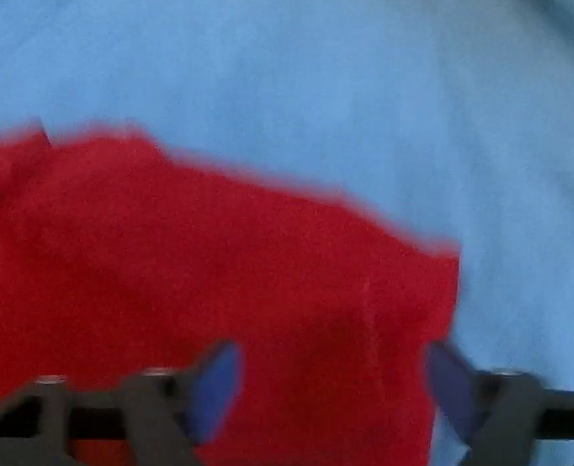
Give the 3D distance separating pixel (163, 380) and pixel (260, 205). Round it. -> Roughly 16 centimetres
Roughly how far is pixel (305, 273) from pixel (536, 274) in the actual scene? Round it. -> Roughly 12 centimetres
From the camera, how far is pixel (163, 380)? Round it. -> Roughly 10 centimetres
